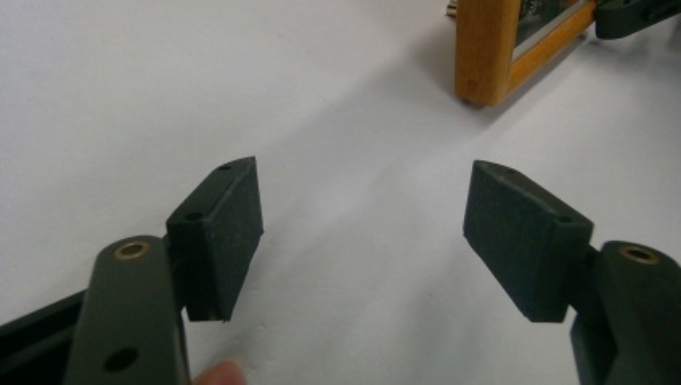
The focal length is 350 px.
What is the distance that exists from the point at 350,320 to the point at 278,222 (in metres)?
0.04

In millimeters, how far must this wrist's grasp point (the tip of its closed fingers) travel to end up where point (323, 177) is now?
31

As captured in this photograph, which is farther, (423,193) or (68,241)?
(423,193)

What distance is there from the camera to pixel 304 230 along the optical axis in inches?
4.89

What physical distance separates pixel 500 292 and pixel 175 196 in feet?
0.39

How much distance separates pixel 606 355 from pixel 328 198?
0.09m

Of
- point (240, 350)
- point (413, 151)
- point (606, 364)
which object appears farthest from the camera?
point (413, 151)

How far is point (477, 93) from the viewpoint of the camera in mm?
155

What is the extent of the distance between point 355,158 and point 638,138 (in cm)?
14.7

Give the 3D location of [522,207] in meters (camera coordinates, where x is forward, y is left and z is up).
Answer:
(0.080, -0.042, -0.003)

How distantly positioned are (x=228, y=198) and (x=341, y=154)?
7.1 centimetres

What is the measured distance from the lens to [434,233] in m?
0.13

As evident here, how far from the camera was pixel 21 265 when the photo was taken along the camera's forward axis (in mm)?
105

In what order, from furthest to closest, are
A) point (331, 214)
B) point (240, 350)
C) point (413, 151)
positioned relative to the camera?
1. point (413, 151)
2. point (331, 214)
3. point (240, 350)

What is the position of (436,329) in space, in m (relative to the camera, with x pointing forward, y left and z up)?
(0.114, -0.031, -0.045)

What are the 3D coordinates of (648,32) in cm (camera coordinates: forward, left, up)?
(22.5, -19.9, 10.4)

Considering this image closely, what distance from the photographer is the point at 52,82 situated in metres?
0.14

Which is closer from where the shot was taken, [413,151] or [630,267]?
[630,267]

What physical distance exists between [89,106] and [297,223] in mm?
95

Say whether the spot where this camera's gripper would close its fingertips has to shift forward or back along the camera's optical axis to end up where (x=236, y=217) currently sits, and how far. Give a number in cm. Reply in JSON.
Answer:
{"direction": "back", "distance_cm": 2.5}

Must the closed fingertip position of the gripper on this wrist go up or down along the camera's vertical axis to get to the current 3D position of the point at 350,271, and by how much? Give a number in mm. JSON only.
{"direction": "down", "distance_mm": 32}

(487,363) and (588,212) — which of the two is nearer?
(487,363)

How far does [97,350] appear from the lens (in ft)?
0.16

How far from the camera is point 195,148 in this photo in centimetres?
13.4

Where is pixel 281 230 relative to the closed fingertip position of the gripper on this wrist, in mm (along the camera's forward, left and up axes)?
(15, 25, -18)

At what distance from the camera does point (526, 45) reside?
0.16m

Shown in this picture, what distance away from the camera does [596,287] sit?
0.215ft
